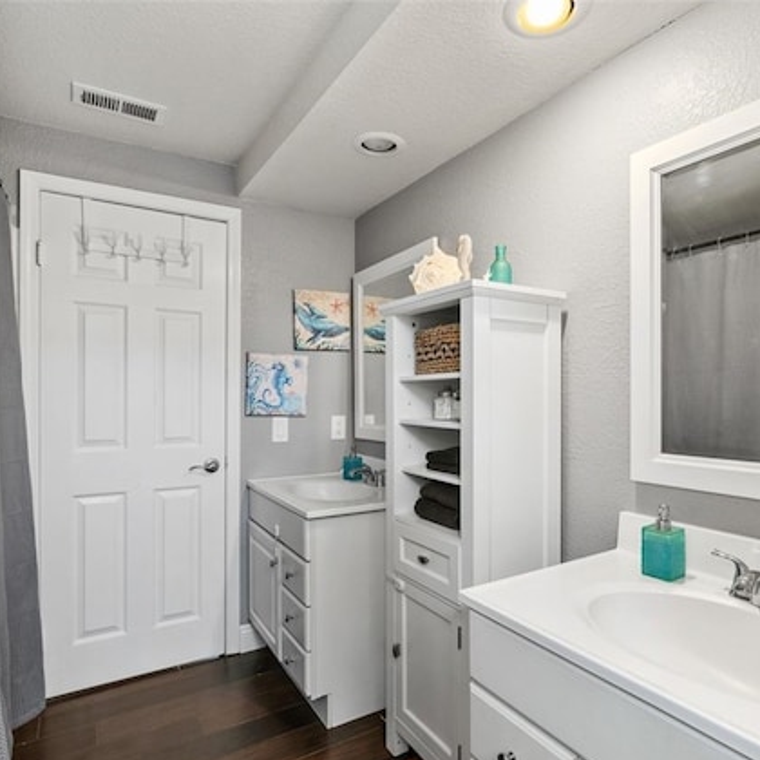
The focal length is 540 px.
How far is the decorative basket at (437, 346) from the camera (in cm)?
183.2
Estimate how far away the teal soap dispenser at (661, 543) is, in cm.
127.6
